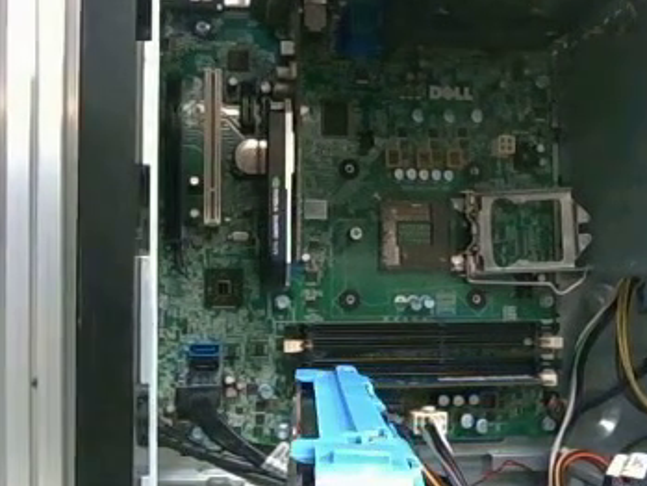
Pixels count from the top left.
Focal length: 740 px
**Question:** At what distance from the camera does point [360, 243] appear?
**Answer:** 421 millimeters.

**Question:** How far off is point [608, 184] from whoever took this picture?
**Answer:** 398 millimeters.

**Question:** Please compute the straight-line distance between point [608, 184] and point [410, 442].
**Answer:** 174 millimeters.

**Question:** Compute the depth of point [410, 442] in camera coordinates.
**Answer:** 386 millimeters.

